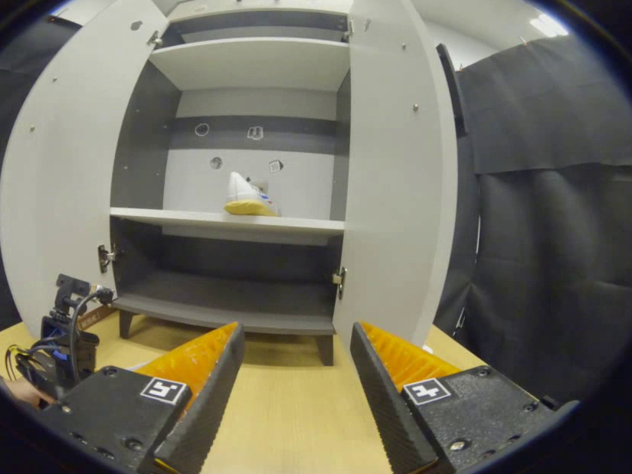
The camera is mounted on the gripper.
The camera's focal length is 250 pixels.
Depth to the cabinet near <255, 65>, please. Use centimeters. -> Estimated at 46.9cm.
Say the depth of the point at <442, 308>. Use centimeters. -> That's 101.8cm.
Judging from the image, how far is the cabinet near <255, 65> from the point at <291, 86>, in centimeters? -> About 15.3cm, straight-line.
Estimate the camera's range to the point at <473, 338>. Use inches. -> Roughly 35.9in.
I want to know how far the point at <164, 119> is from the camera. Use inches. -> That's 20.3in.
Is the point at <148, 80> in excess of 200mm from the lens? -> Yep
